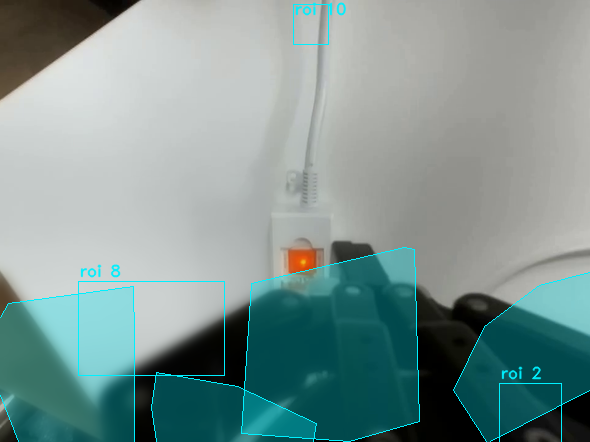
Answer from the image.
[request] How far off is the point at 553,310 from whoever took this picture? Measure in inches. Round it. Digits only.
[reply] 15
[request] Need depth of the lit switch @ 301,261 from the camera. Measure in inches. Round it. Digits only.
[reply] 13
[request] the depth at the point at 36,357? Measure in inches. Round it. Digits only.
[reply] 31
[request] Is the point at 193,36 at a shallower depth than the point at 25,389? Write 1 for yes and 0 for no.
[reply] 1
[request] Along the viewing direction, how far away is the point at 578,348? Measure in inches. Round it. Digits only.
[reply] 4
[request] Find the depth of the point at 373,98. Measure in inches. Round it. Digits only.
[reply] 14
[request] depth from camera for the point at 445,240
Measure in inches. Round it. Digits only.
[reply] 14
